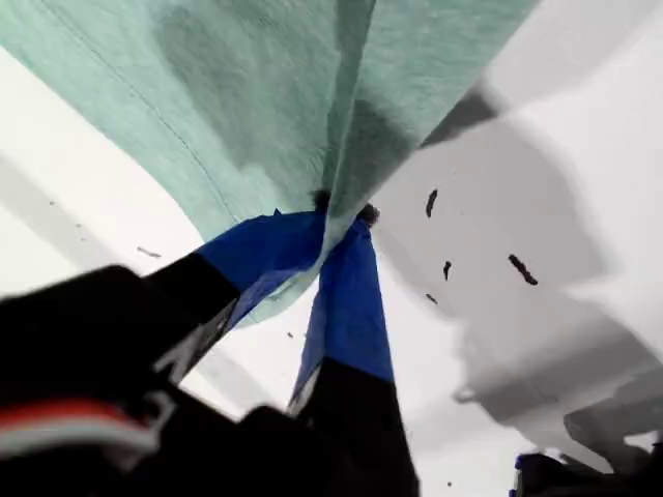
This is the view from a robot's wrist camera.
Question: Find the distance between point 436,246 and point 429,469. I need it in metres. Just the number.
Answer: 0.167

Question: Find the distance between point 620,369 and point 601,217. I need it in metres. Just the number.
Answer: 0.073

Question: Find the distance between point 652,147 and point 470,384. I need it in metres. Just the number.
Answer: 0.124

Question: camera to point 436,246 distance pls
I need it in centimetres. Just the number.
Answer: 16.7

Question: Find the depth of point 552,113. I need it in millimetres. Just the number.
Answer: 126

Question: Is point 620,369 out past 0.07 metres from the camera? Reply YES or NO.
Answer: YES.

